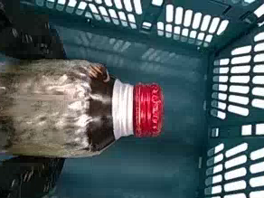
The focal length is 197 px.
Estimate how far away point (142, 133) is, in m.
0.139
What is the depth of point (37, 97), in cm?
12.4
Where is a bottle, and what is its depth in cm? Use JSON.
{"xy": [47, 108], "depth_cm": 12.3}
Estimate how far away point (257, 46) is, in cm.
23.3
